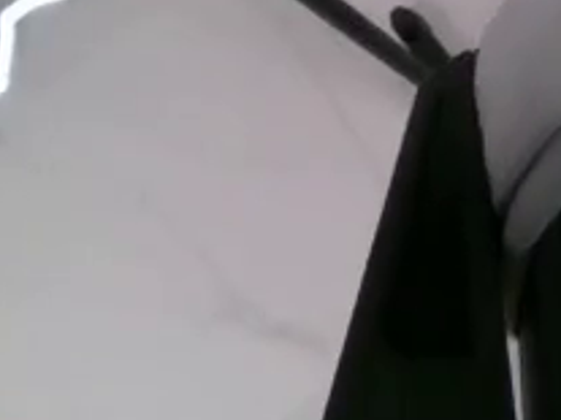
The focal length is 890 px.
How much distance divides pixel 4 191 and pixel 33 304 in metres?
0.212

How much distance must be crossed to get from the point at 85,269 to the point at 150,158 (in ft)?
0.625

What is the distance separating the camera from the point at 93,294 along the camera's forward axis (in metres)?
1.369

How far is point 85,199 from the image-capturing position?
1418 mm

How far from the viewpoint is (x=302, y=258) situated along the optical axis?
118.3 centimetres

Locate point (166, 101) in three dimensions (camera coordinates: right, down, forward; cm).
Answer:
(-16.7, -16.7, 137.1)

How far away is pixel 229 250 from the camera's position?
4.106 ft

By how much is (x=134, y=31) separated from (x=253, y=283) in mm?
487

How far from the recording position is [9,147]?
1535 mm

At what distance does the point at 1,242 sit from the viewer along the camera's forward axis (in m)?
1.496

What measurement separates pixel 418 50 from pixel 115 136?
536 mm

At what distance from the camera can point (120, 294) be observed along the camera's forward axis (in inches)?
52.77

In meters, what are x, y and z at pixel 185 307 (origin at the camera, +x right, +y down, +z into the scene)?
(-0.124, 0.131, 1.271)

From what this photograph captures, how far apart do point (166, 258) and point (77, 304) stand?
16.9 centimetres

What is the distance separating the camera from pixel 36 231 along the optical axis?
1460mm

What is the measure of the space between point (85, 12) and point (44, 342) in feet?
1.755

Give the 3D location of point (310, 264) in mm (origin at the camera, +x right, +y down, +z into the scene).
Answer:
(44, 69, 1174)

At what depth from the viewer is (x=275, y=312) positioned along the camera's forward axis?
1.190 metres
